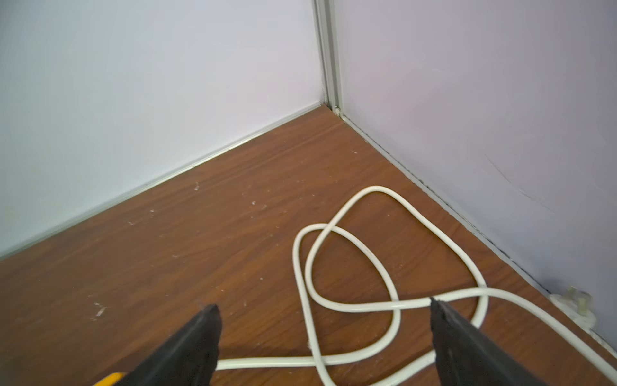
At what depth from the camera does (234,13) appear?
334 millimetres

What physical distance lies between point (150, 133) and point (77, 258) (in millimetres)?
227

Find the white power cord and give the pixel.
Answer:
(361, 302)

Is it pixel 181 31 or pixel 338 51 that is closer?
pixel 181 31

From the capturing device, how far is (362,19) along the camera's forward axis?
330mm

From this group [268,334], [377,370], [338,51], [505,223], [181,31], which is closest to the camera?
[377,370]

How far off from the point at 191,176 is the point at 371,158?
0.36 meters

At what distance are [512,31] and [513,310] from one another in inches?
9.27

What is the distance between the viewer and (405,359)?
0.20 metres

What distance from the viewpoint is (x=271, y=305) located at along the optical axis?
0.837 feet

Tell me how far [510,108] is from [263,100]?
0.39 meters

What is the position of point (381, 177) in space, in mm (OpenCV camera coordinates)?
(99, -25, 345)

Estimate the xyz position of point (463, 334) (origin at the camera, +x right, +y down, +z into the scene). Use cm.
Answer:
(5.0, 4.5, 7.4)

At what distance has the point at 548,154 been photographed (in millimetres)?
192

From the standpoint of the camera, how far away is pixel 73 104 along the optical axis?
31.5 centimetres

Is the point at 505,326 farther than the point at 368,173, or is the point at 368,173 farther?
the point at 368,173

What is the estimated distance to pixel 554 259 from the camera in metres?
0.23

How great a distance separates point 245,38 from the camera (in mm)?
360
